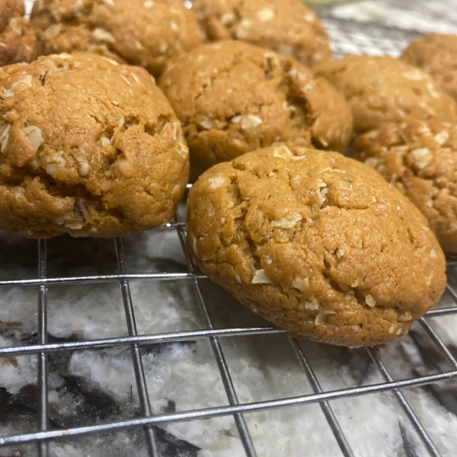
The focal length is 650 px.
Range to the cookie near [315, 244]?
=> About 0.135 m from the camera.
Report the longest visible dimension of the cookie near [315, 244].
=> 0.058 m, roughly.
